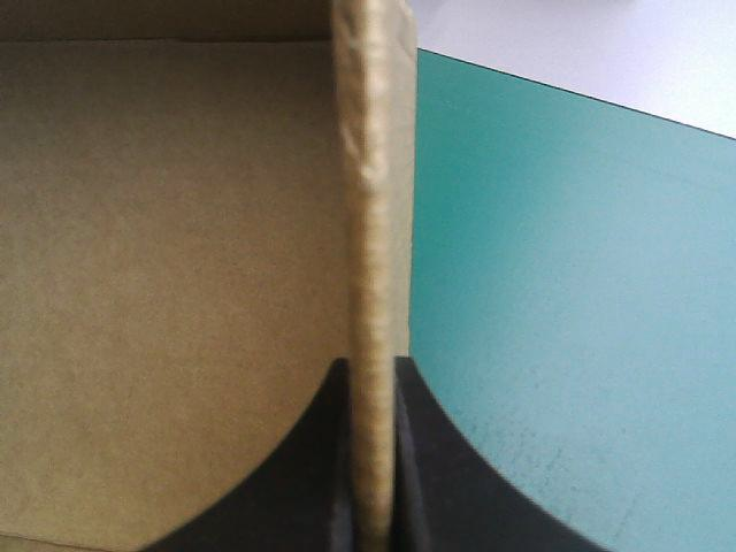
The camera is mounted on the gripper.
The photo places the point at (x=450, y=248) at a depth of forty-three centimetres.
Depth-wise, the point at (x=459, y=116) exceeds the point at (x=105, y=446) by thirty centimetres.
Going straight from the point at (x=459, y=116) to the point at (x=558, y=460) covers twenty-nine centimetres.
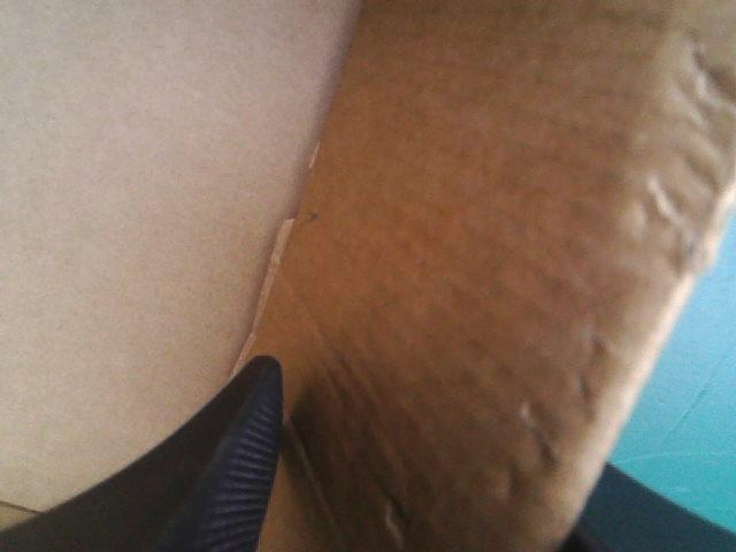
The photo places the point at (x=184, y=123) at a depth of fifteen centimetres.
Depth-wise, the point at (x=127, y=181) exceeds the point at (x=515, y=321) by eight centimetres.
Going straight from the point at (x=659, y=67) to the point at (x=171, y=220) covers thirteen centimetres.
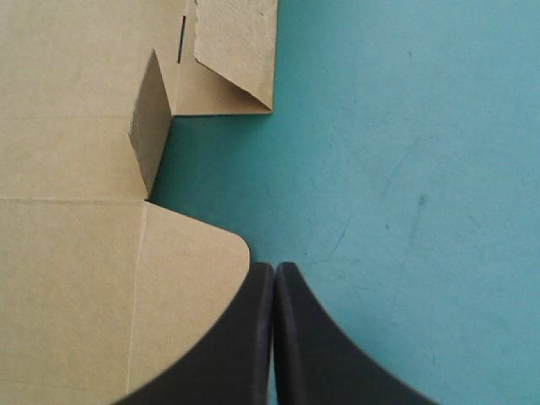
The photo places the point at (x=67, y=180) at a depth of forty-two centimetres.
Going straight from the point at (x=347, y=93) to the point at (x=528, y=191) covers eighteen centimetres.
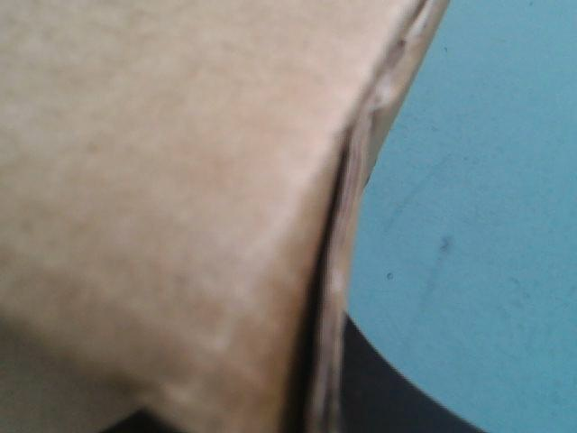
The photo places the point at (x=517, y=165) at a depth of twenty-seven centimetres.
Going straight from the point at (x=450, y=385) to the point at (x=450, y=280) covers five centimetres.
